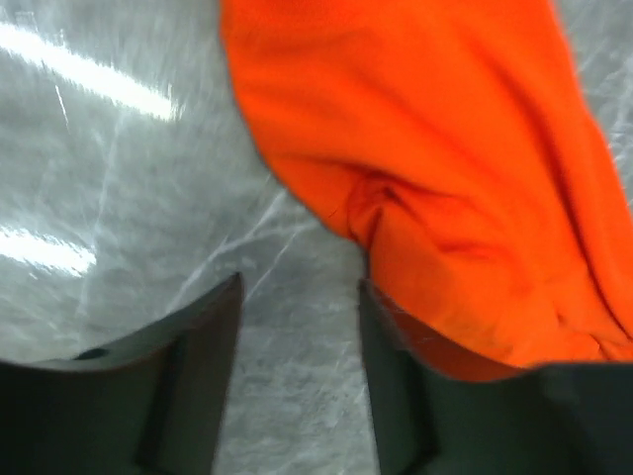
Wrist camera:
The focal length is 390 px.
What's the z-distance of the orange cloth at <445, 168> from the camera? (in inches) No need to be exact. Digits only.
8

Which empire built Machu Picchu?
The Inca Empire built Machu Picchu.

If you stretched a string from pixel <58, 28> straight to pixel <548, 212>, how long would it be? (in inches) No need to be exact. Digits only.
11

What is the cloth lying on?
The cloth is lying on a shiny, smooth surface.

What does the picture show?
A crumpled bright orange cloth lies on a shiny grey surface, with two dark gripper fingers at the bottom of the view.

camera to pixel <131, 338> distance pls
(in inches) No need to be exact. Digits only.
3

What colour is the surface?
Grey with lighter streaks

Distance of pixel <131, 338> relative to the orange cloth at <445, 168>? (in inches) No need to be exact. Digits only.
7

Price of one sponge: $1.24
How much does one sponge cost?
One sponge costs $1.24.

